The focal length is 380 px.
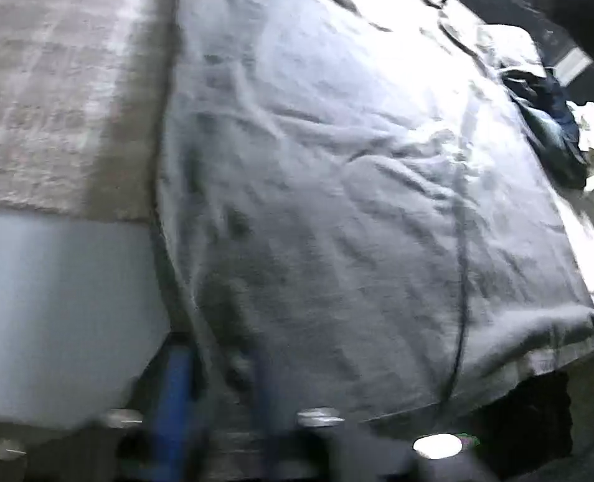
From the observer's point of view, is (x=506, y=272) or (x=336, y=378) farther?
(x=506, y=272)

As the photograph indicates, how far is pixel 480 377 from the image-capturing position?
0.203 m

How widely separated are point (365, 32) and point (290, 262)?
0.922 ft

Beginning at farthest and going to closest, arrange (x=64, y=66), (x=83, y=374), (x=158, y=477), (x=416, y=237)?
(x=416, y=237)
(x=64, y=66)
(x=83, y=374)
(x=158, y=477)

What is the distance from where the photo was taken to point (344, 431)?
78 millimetres

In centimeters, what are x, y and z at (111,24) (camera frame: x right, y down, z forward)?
(-10.8, -13.6, 18.8)

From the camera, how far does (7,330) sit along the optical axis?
0.103 meters

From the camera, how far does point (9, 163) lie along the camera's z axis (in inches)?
4.96

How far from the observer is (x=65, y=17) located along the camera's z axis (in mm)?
174

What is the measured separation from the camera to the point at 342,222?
0.655ft

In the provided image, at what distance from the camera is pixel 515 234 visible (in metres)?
0.304

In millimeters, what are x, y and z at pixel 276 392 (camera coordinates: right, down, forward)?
(-4, 39, 93)

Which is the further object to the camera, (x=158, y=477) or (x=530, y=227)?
(x=530, y=227)

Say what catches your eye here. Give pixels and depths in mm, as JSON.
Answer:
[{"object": "dark grey garment", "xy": [354, 171], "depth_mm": 223}]

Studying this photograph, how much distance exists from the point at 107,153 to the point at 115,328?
0.079 metres

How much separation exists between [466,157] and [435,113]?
0.159ft

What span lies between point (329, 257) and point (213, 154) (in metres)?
0.075

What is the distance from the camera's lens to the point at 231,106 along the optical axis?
0.658 feet
